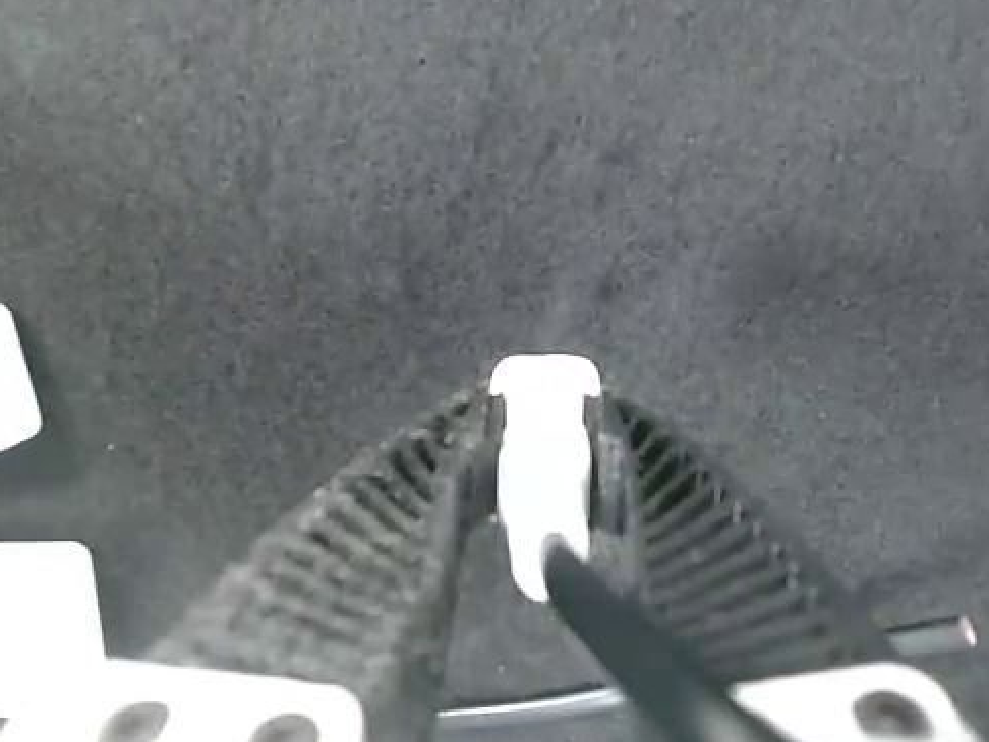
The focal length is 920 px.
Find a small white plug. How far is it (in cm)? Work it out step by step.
Location: (548, 484)
Opposite edges: (497, 478), (591, 478)
Size in the image = 591 - 497 = 94 px
Physical size: about 1.2 cm
Depth = focal length * physical size / size in the image = 920 * 1.2 / 94 = 11.7 cm
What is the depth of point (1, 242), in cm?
19.0
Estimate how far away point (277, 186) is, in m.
0.184
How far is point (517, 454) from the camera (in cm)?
11.8
